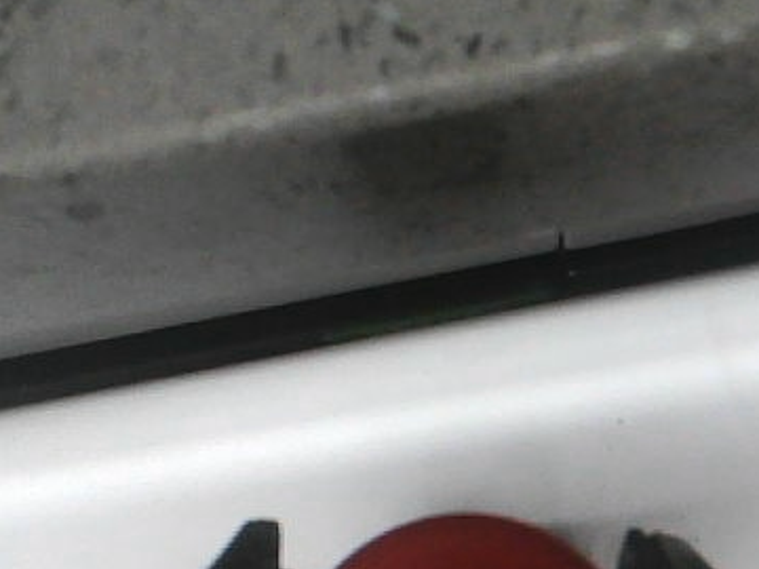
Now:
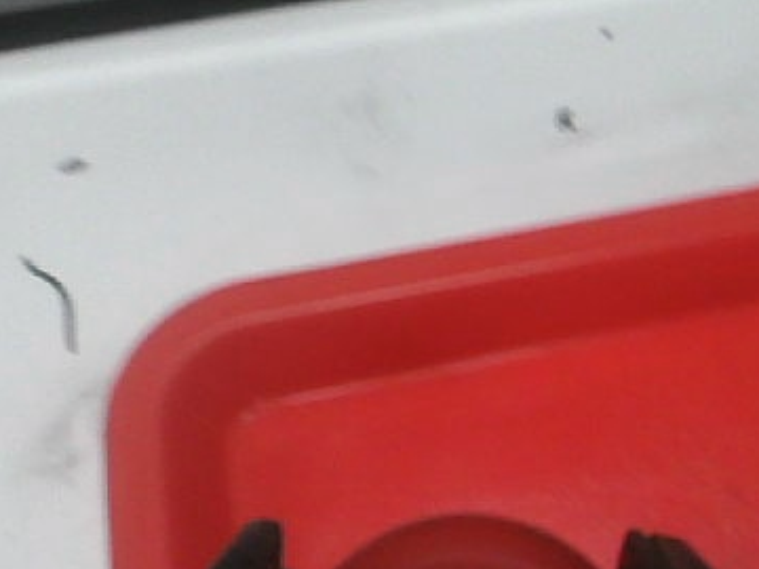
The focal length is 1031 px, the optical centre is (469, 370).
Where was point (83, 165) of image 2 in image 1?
out of view
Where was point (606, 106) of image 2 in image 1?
out of view
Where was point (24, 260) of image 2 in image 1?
out of view
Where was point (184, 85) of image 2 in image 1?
[317, 512]
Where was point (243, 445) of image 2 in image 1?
out of view
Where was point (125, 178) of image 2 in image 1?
out of view
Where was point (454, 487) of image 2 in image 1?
out of view
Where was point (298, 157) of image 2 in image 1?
out of view
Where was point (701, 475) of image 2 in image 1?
out of view
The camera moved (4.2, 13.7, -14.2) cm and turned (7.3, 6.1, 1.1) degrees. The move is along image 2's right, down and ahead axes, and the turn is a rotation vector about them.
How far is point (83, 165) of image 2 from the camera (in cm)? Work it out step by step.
Match in image 1: out of view, so can't triangulate
Depth ≈ 30.8 cm
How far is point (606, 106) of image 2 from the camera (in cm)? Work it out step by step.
Match in image 1: out of view, so can't triangulate
Depth ≈ 31.7 cm
